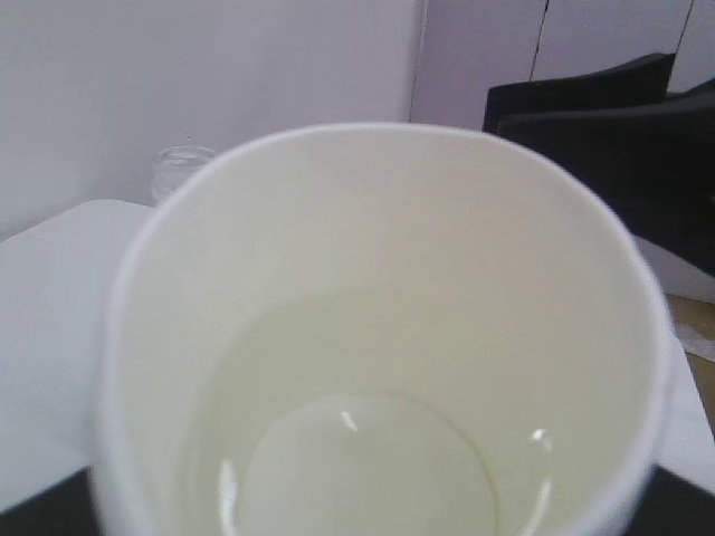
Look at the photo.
Which lies at a shorter distance from the camera: point (171, 89) or point (29, 217)?
(a) point (29, 217)
(b) point (171, 89)
a
how far between point (29, 170) and point (171, 89)
(a) 8.8 inches
(b) 4.8 inches
(c) 2.6 inches
(d) 16.1 inches
a
Give the depth of point (29, 170) relative to the camera.
(a) 45.2 inches
(b) 98.2 inches
(c) 20.8 inches
c
For this photo, is point (38, 467) or point (94, 210) closer to the camera?
(a) point (38, 467)
(b) point (94, 210)
a
How far does the camera sit from point (683, 420)?
(a) 8.3 inches
(b) 25.4 inches
(c) 14.5 inches
c
